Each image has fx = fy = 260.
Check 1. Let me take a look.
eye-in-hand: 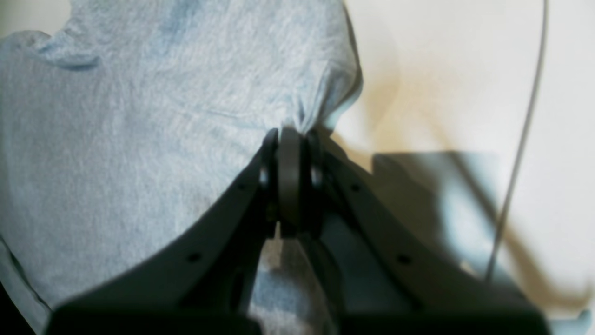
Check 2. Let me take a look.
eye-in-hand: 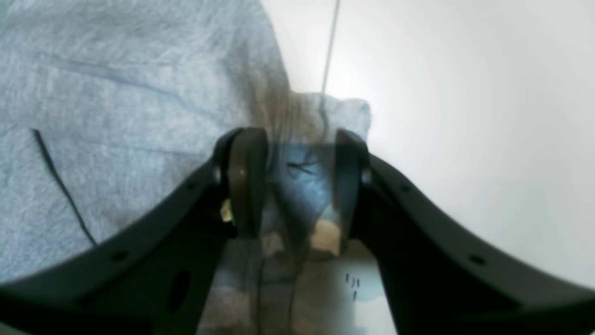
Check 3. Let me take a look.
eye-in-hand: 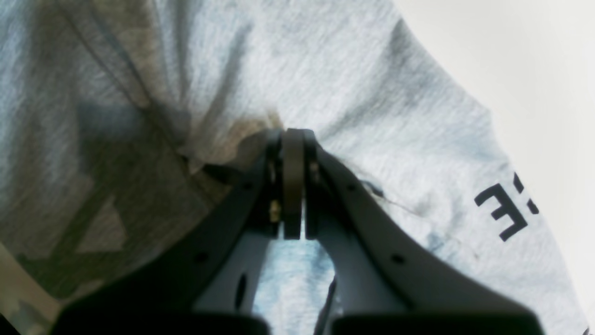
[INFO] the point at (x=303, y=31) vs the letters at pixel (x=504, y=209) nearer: the point at (x=303, y=31)
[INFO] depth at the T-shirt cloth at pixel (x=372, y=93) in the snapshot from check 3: 132 millimeters
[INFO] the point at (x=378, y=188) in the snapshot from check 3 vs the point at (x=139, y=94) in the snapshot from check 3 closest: the point at (x=139, y=94) in the snapshot from check 3
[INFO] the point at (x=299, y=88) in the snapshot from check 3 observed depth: 128 millimeters
